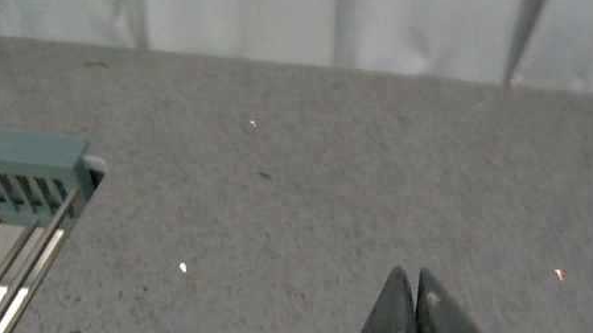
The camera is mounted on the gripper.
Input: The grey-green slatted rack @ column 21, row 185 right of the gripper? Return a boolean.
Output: false
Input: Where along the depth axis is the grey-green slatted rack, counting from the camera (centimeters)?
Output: 43.3
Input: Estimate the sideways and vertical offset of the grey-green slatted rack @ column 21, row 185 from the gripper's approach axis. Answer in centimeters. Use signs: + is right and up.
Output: (-28.5, -14.4)
